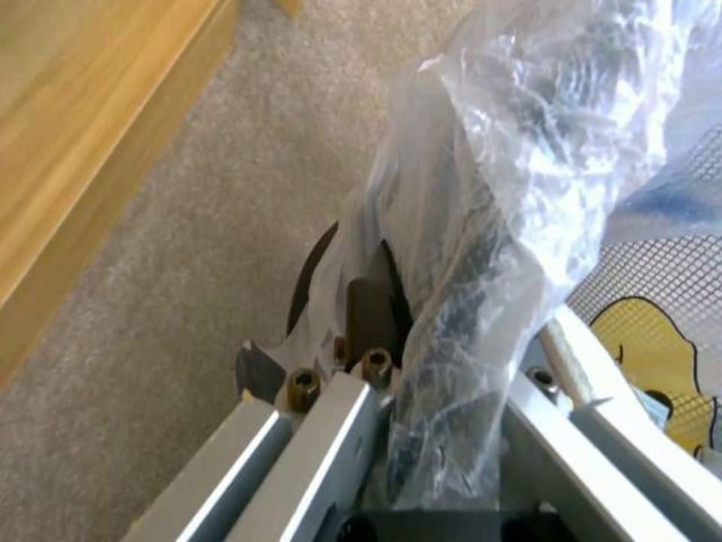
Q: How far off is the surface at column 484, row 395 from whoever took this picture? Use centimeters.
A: 8.7cm
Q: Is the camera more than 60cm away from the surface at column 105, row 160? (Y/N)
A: N
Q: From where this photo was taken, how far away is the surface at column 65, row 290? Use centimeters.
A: 29.8cm
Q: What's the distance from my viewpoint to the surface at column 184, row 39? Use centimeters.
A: 30.6cm
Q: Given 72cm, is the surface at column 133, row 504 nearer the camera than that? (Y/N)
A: Y
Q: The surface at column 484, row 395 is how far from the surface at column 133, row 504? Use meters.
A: 0.330m
